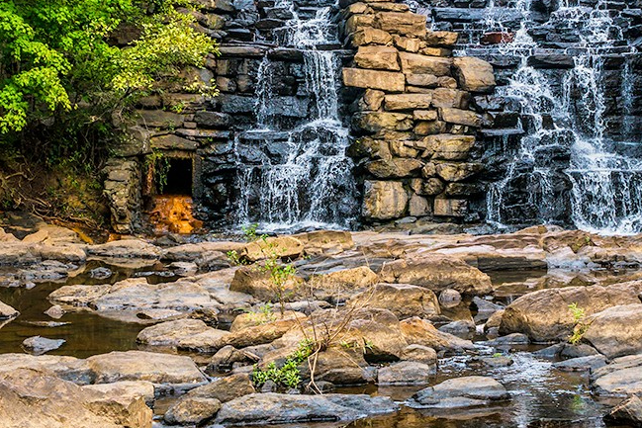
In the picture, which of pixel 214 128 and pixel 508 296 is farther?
pixel 214 128

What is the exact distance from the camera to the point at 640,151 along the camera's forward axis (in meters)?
21.5

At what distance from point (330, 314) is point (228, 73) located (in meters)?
16.0

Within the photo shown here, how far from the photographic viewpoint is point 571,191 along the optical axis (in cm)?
1982

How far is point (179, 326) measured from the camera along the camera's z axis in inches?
322

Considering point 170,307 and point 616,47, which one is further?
point 616,47

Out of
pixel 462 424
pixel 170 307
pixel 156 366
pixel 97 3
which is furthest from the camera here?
pixel 97 3

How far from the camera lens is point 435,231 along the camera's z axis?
1894 cm

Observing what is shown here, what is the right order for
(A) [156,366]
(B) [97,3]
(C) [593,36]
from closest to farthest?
1. (A) [156,366]
2. (B) [97,3]
3. (C) [593,36]

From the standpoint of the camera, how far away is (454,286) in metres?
11.0

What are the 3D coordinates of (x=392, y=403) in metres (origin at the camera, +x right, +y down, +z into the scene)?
(0.53, 1.40, 5.81)

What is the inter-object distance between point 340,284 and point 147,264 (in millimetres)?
5574

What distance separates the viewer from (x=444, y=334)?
7.79 m

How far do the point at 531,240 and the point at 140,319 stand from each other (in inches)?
332

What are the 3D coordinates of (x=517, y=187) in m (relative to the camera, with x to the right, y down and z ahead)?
(5.09, -0.69, 20.33)

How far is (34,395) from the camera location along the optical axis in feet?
15.8

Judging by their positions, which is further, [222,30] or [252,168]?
[222,30]

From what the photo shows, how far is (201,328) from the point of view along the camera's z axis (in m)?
8.16

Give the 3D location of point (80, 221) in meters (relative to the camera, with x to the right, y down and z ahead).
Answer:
(-5.72, 0.19, 19.04)

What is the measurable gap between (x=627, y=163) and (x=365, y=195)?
22.9ft

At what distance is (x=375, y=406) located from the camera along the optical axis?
572 centimetres

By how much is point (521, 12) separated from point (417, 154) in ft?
28.9

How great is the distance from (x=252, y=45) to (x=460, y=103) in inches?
249
